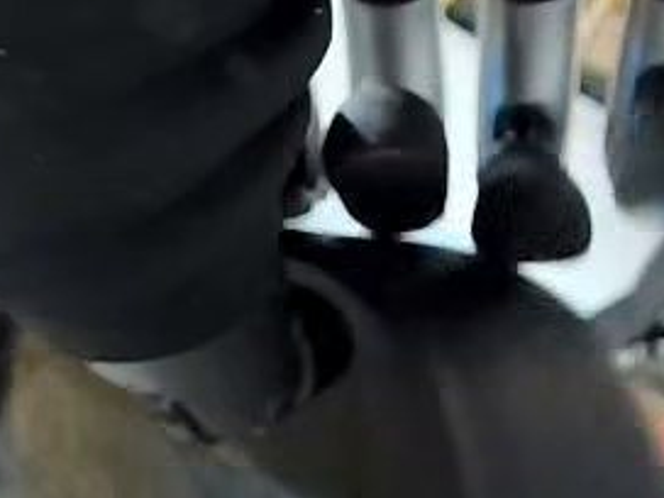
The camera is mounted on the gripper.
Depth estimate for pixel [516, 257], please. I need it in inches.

4.4in.

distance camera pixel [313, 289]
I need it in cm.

10.4cm.

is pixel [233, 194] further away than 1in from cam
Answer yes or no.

Yes.

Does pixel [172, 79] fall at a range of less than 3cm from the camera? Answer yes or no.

No.

